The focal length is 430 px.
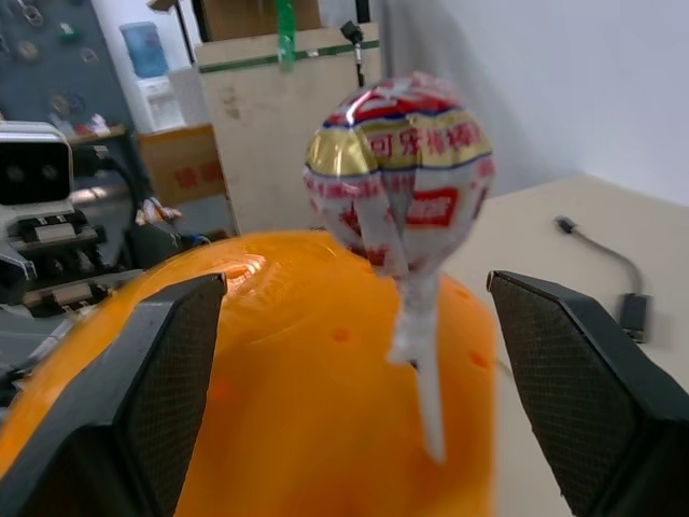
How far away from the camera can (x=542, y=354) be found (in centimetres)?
7.9

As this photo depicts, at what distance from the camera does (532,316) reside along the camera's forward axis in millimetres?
84

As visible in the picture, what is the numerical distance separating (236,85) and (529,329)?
3.109ft

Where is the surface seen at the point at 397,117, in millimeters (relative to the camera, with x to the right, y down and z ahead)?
(11, -26, 77)

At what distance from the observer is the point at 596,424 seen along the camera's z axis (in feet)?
0.210

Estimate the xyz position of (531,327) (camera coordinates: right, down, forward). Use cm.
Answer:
(3.8, 1.4, 8.4)

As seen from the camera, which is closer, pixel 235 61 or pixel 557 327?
pixel 557 327

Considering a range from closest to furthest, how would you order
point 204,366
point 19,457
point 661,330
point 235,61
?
point 19,457
point 204,366
point 661,330
point 235,61

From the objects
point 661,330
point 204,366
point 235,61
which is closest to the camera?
point 204,366

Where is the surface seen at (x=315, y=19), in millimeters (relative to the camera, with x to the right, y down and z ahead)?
(-49, -517, 916)

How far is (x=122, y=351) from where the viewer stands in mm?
66

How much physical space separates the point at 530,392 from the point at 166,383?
0.068 m

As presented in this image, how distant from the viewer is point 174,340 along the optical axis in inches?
2.85

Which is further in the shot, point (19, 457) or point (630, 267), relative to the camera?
point (630, 267)

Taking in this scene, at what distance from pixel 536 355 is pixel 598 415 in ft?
0.060

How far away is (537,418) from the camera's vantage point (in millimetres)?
80

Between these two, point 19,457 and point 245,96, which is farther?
point 245,96

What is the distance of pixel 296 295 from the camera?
0.135 m

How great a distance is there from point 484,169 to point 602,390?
4.3 cm

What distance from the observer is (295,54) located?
0.924 m

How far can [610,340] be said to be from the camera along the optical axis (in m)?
0.067
